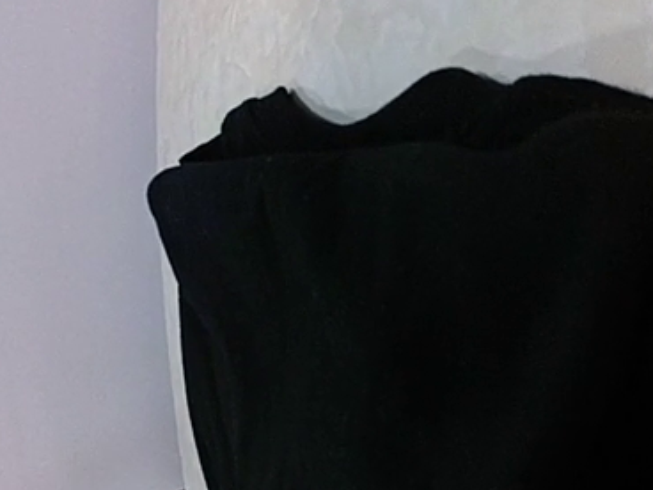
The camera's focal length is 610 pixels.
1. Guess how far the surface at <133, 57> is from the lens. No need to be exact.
674 millimeters from the camera.
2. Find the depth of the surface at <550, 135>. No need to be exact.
About 92 millimeters from the camera.
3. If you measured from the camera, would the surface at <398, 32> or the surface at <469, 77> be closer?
Pretty sure it's the surface at <469, 77>.
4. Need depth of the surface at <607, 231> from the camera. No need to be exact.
The camera is 79 millimeters from the surface at <607, 231>.
